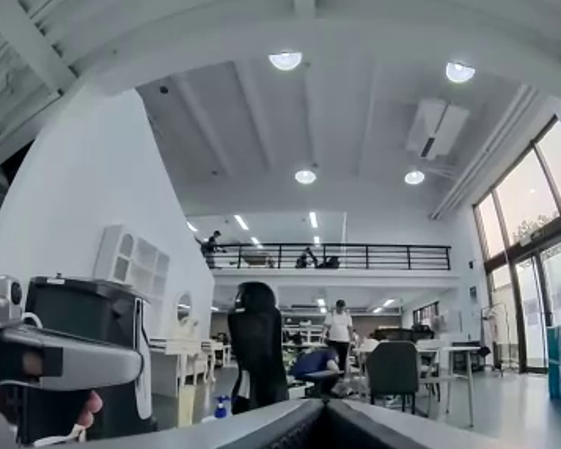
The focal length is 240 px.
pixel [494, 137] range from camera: 3.57 m.
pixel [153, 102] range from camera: 5.86 m.
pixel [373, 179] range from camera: 7.11 m.
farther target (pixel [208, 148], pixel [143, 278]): Pixel [208, 148].
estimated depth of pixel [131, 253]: 2.68 m.
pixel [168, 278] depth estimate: 3.47 m.
